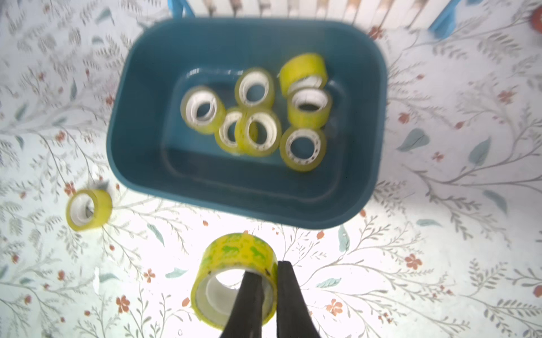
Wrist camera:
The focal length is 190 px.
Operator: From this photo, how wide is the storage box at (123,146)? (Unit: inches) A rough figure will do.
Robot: Approximately 7 inches.
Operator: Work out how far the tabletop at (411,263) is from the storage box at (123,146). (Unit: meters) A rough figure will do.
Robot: Approximately 0.31 meters.
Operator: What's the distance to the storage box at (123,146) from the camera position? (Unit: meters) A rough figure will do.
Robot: Approximately 0.19 meters.
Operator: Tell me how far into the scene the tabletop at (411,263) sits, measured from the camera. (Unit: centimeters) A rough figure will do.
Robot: Approximately 19 centimeters.
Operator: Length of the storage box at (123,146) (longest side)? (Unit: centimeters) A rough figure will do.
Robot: Approximately 25 centimeters.
